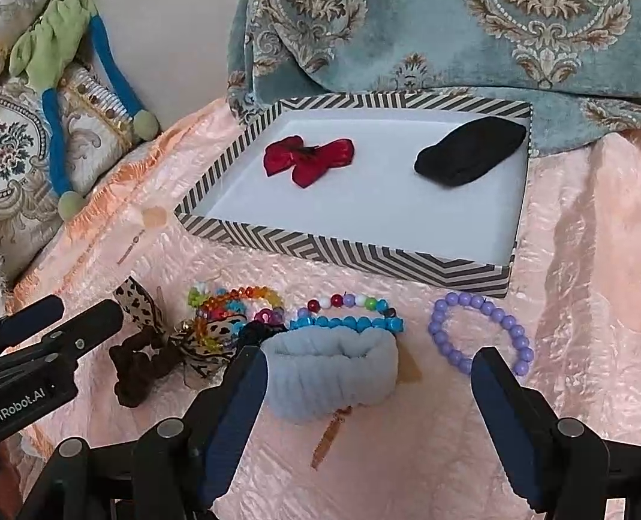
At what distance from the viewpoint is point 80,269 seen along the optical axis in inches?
17.89

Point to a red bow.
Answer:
(308, 158)

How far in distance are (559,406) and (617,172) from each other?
22.7 centimetres

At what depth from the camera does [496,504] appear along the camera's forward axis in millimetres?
145

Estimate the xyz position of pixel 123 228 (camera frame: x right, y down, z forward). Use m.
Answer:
(-0.286, -0.045, 0.480)

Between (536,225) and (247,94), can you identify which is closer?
(536,225)

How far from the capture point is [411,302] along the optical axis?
0.26m

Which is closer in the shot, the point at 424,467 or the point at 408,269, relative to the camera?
the point at 424,467

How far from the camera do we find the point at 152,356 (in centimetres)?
27.4

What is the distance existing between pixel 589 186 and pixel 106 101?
0.95 m

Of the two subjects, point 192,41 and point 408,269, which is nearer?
point 408,269

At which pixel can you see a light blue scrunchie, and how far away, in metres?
(331,371), 0.196 metres

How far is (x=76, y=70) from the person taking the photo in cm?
69.6

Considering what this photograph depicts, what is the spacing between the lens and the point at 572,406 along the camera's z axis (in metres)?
0.15

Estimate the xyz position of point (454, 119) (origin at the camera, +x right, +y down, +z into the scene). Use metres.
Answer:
(0.149, -0.161, 0.378)

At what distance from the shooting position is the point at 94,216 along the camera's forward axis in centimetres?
53.9

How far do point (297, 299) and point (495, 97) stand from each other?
29.2 cm

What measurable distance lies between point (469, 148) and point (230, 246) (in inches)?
9.81

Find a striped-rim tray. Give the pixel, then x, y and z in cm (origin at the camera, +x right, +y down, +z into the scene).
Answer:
[337,248], at (1.2, -0.9, 27.5)

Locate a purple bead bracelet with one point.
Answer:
[481, 332]

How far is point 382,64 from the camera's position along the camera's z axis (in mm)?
443
